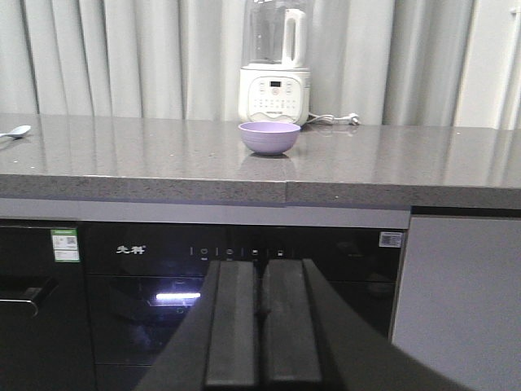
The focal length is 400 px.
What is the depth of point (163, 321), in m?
0.804
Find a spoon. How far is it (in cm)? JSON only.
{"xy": [19, 132], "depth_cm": 95.8}
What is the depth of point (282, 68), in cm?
110.9
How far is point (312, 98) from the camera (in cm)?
129.2
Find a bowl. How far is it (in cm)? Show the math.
Location: (270, 138)
Edges: (242, 138), (296, 138)
Span in pixels = 296 - 242 = 54 px
True span: about 11.5 cm
Distance from the camera = focal length * true span / span in pixels = 400 * 11.5 / 54 = 85.2 cm
